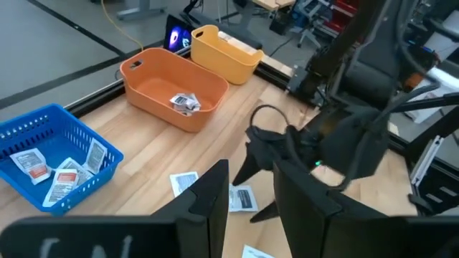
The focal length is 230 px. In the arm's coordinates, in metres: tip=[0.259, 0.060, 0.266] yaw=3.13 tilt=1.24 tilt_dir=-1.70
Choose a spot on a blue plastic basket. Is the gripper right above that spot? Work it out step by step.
Blue plastic basket: pixel (46, 130)
Spot straight below the gripper: below the image
Gap right in the image ≈ -0.239 m
Gap up in the image ≈ 0.208 m
Image right, in the arm's axes = (cos(yaw), sin(yaw)) = (cos(3.13), sin(3.13)) = (-1.000, 0.012)
Image up, in the arm's axes = (-sin(yaw), cos(yaw)) = (-0.012, -1.000)
Move = gap right × image right + gap up × image up = -0.239 × (-1.000, 0.012) + 0.208 × (-0.012, -1.000) = (0.237, -0.211) m
Target = tip + move = (0.259, 0.060) + (0.237, -0.211) = (0.496, -0.151) m
Distance to move = √(0.237² + (-0.211)²) = 0.317 m
Lined up (within 0.02 m)? 0.317 ≥ 0.02, so no
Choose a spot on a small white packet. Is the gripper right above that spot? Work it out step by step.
Small white packet: pixel (29, 160)
Spot straight below the gripper: below the image
Gap right in the image ≈ -0.239 m
Gap up in the image ≈ 0.160 m
Image right, in the arm's axes = (cos(yaw), sin(yaw)) = (cos(3.13), sin(3.13)) = (-1.000, 0.012)
Image up, in the arm's axes = (-sin(yaw), cos(yaw)) = (-0.012, -1.000)
Move = gap right × image right + gap up × image up = -0.239 × (-1.000, 0.012) + 0.160 × (-0.012, -1.000) = (0.237, -0.163) m
Target = tip + move = (0.259, 0.060) + (0.237, -0.163) = (0.496, -0.103) m
Distance to move = √(0.237² + (-0.163)²) = 0.288 m
Lined up (within 0.02 m)? 0.288 ≥ 0.02, so no
